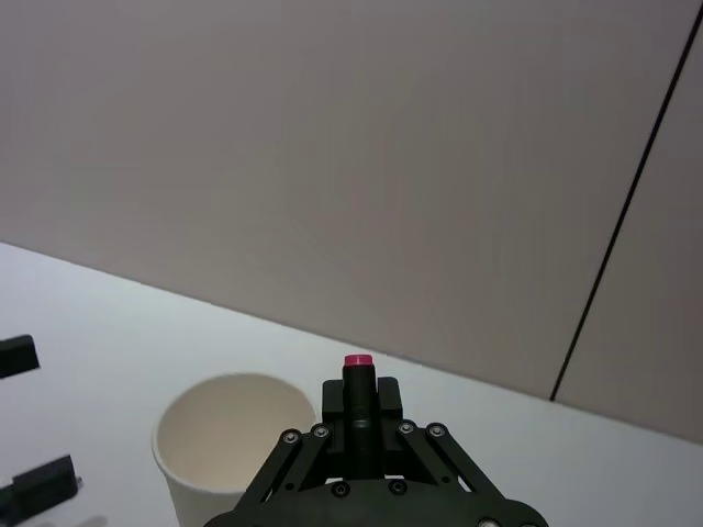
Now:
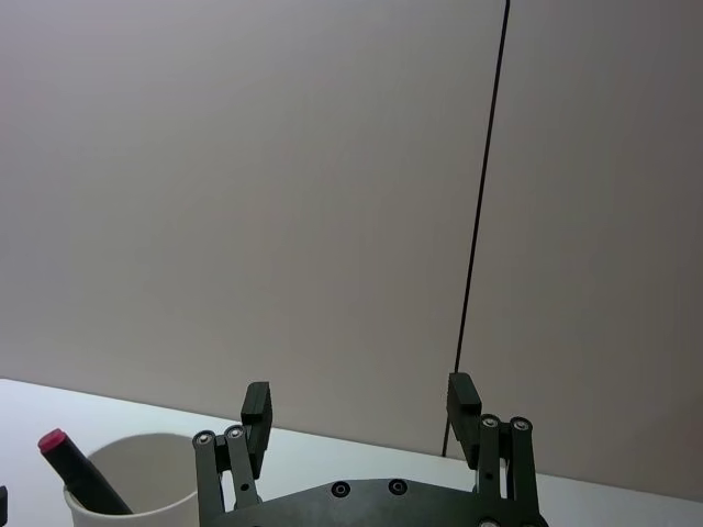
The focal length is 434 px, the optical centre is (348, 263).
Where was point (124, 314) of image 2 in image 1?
[202, 213]
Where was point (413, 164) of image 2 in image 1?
[582, 28]
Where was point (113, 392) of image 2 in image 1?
[194, 293]
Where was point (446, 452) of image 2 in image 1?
[556, 396]
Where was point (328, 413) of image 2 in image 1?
[422, 339]
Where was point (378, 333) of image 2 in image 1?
[494, 257]
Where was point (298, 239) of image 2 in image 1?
[404, 135]
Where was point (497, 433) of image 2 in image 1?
on the gripper
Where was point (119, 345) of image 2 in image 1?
[197, 246]
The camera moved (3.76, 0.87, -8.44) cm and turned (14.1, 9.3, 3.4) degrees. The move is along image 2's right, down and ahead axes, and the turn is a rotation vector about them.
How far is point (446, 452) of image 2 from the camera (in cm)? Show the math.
In image 1: (556, 396)
Lens distortion: small
Corrected for the turn = (556, 396) rotated by (-14.1, -9.3, -3.4) degrees = (503, 499)
Parallax in x = 503 - 446 = 57 px
Pixels from centre = 503 - 348 = 155 px
Depth = (focal length · move right - pixels from centre · move ahead) / parallax = (434 · 3.76 - 155 · (-8.44)) / 57 = (1631.84 - (-1308.2)) / 57 = 2940.04 / 57 = 51.6 cm
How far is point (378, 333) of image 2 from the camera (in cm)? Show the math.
In image 1: (494, 257)
Lens distortion: small
Corrected for the turn = (494, 257) rotated by (-14.1, -9.3, -3.4) degrees = (424, 357)
Parallax in x = 424 - 378 = 46 px
Pixels from centre = 424 - 348 = 76 px
Depth = (focal length · move right - pixels from centre · move ahead) / parallax = (434 · 3.76 - 76 · (-8.44)) / 46 = (1631.84 - (-641.44)) / 46 = 2273.28 / 46 = 49.4 cm
